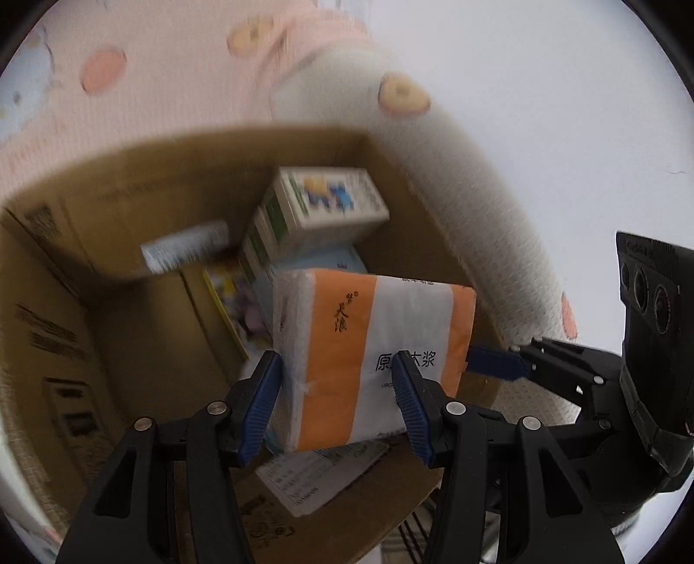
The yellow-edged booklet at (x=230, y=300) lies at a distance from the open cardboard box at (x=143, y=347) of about 11 cm.
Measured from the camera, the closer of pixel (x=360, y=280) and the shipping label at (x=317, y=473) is pixel (x=360, y=280).
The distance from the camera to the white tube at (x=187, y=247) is 20 cm.
